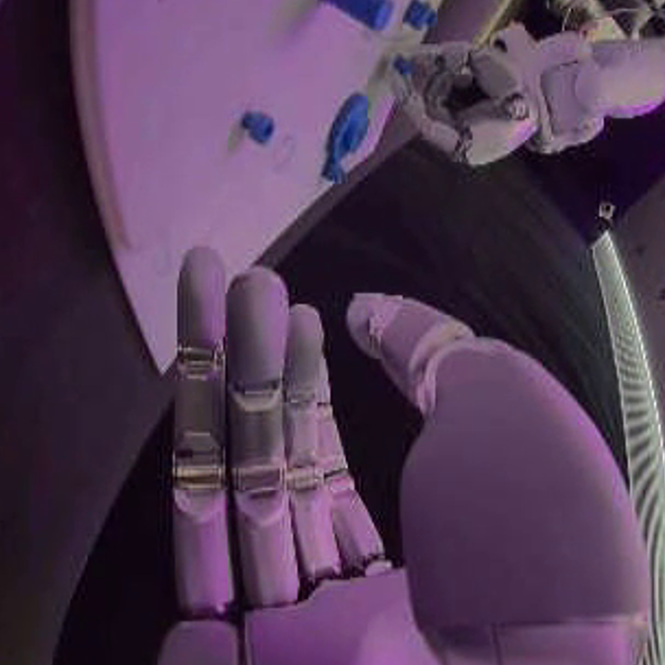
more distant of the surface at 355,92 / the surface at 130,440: The surface at 355,92
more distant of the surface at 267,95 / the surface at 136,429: The surface at 136,429
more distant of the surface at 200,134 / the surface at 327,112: The surface at 327,112
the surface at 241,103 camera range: 152 mm
